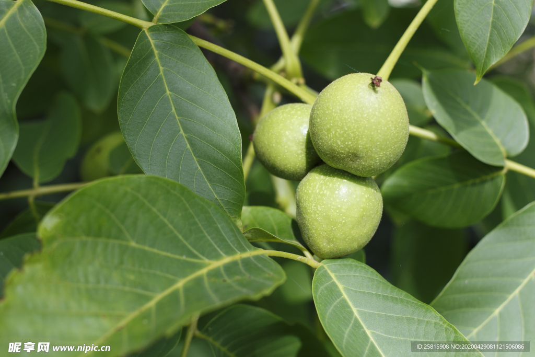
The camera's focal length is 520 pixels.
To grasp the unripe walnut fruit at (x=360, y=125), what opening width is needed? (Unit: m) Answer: The breadth of the unripe walnut fruit at (x=360, y=125) is about 0.041 m.
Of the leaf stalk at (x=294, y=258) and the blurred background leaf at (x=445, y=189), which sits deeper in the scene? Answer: Checking the leaf stalk at (x=294, y=258) against the blurred background leaf at (x=445, y=189), the farther from the camera turns out to be the blurred background leaf.
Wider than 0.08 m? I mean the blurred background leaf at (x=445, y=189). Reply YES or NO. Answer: NO
